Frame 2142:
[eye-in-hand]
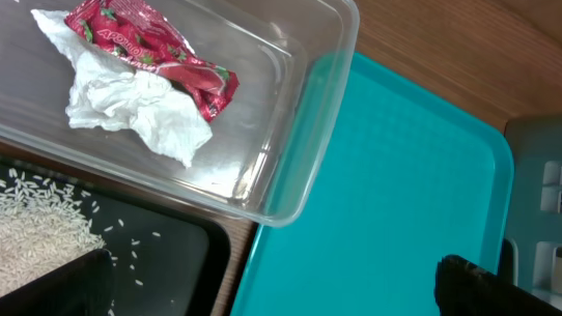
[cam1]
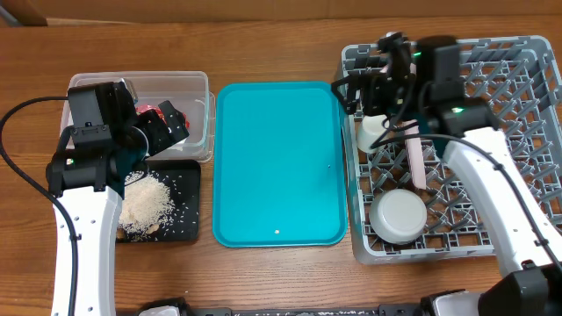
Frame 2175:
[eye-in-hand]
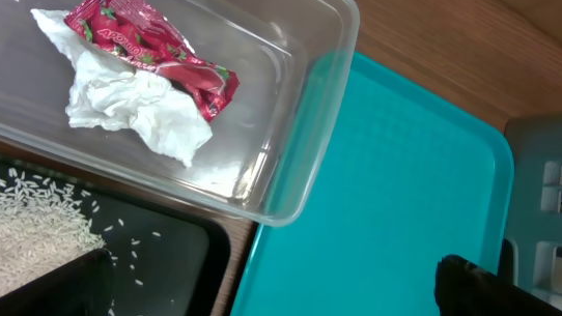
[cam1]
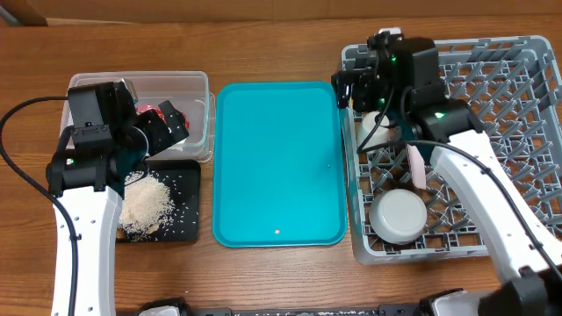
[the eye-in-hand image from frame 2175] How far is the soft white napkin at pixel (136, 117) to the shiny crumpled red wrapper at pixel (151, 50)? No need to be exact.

0.05 metres.

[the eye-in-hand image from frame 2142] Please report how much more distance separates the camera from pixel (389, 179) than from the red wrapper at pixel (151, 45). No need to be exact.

0.12 metres.

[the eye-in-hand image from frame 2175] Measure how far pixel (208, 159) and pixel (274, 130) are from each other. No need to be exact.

0.07 metres.

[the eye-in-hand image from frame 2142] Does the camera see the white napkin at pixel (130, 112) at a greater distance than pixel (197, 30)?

No.

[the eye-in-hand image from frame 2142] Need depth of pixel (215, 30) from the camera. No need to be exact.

0.32 metres.

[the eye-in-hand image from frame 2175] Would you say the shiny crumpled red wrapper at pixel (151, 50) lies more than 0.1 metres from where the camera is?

Yes.

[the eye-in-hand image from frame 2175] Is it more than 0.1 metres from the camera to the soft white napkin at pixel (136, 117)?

Yes.

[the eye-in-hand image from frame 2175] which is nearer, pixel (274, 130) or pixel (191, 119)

Pixel (191, 119).

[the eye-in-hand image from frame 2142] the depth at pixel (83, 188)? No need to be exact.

0.27 metres.

